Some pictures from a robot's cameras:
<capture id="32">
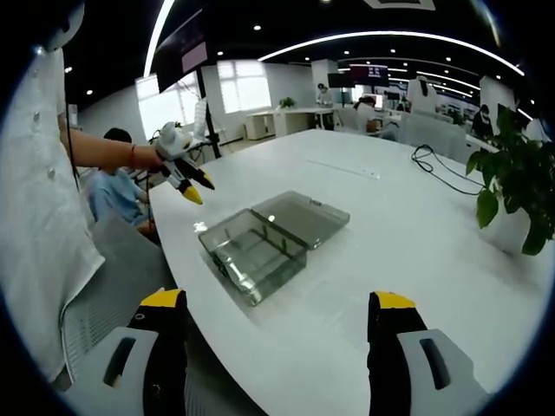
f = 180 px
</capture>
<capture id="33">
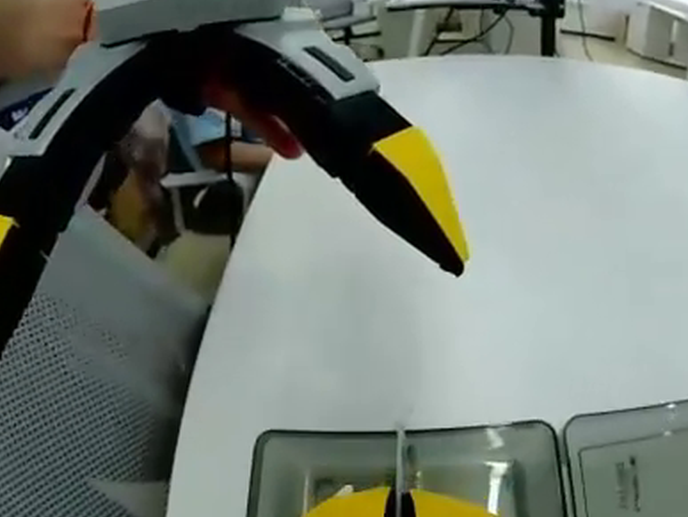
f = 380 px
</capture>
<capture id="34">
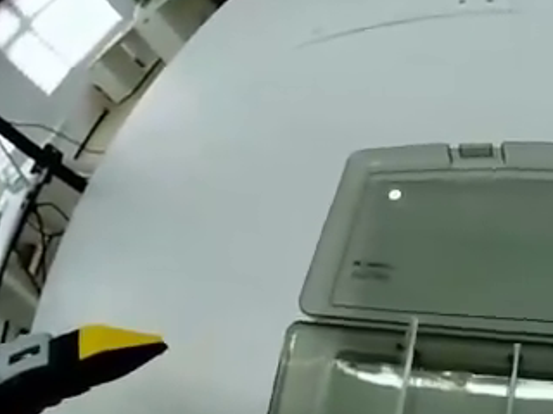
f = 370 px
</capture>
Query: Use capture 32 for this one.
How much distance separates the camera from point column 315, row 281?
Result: It's about 0.258 metres away.
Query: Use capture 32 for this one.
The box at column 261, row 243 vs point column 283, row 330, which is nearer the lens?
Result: point column 283, row 330
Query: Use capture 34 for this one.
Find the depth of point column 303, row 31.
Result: About 0.510 metres from the camera.
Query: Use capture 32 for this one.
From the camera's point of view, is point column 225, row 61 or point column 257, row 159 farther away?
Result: It would be point column 225, row 61.
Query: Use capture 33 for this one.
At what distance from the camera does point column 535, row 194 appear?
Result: I'd say 0.271 metres.
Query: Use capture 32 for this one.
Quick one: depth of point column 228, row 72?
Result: The camera is 4.091 metres from point column 228, row 72.
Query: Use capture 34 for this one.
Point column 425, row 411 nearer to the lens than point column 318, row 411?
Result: yes
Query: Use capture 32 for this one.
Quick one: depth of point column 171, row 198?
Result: That's 0.590 metres.
